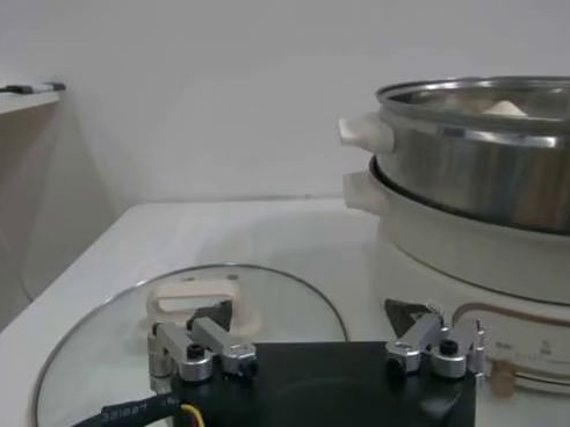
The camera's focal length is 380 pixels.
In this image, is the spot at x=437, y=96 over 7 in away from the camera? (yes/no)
Yes
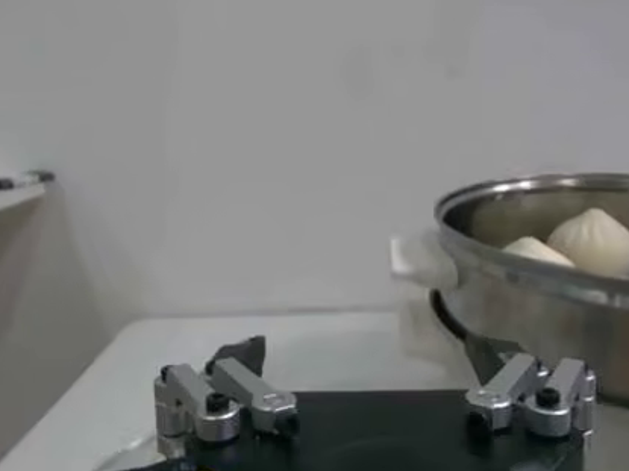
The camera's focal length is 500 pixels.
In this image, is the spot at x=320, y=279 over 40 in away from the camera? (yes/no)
No
